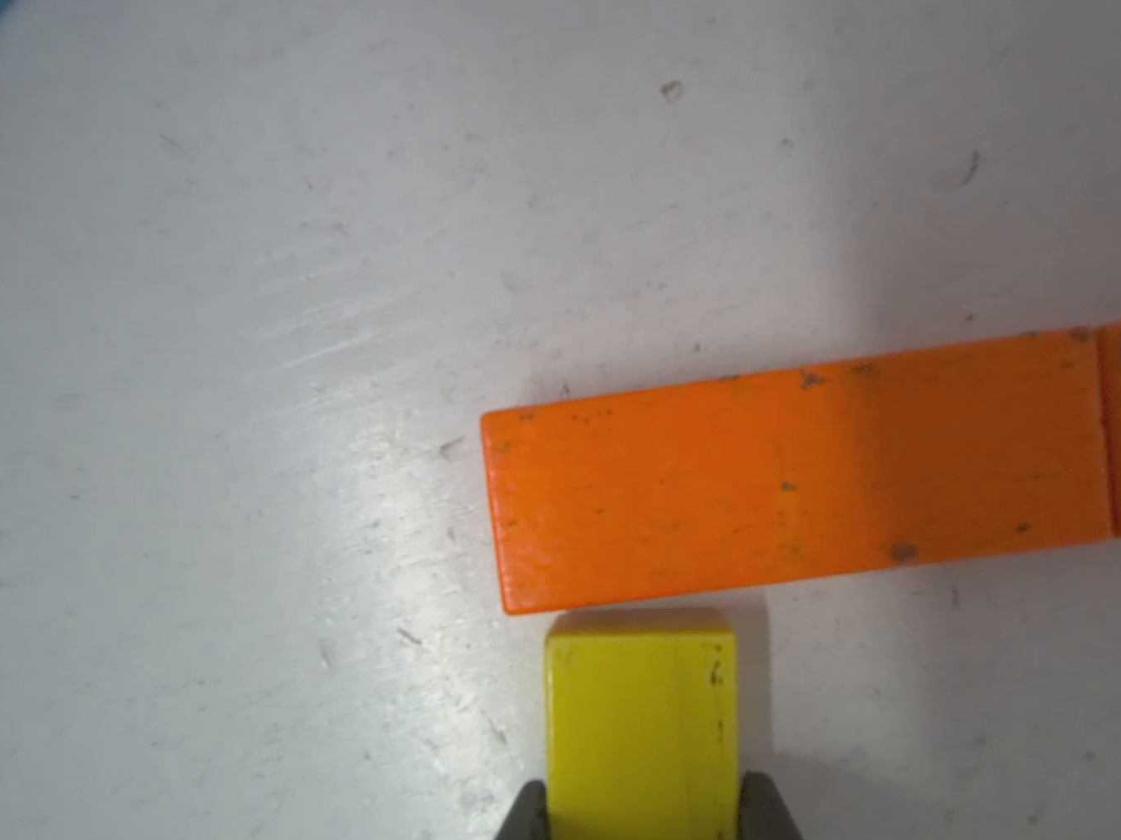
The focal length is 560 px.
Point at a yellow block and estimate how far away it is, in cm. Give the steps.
Pixel: (641, 681)
Opposite edges: (547, 795), (737, 794)
Span in pixels = sqrt((737 - 547)^2 + (795 - 794)^2) = 190 px
True span: about 2.7 cm
Distance from the camera = focal length * true span / span in pixels = 560 * 2.7 / 190 = 8.0 cm
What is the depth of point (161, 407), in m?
0.10
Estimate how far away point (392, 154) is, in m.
0.09
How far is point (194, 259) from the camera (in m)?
0.10
